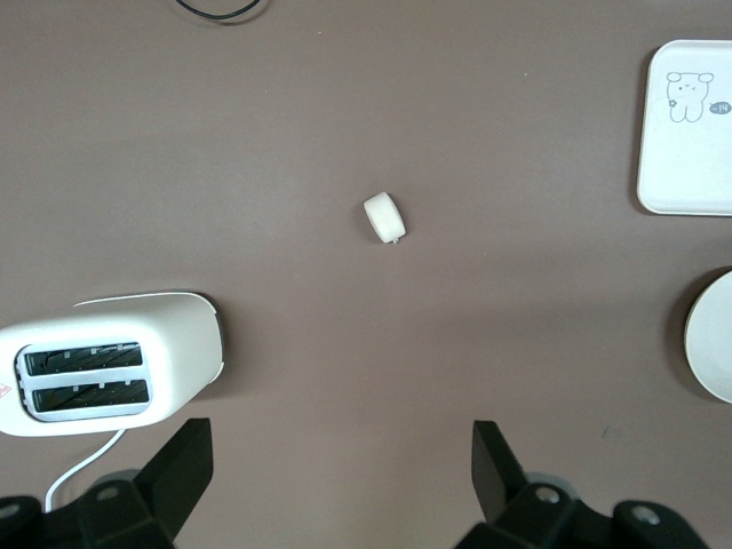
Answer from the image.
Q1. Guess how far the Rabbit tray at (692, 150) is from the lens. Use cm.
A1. Close to 58 centimeters.

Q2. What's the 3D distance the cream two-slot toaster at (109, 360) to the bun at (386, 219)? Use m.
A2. Straight line: 0.37 meters.

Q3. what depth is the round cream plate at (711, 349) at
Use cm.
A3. 60 centimeters.

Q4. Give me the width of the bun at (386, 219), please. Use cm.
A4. It measures about 4 centimeters.

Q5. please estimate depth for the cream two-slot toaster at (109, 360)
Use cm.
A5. Somewhere near 52 centimeters.

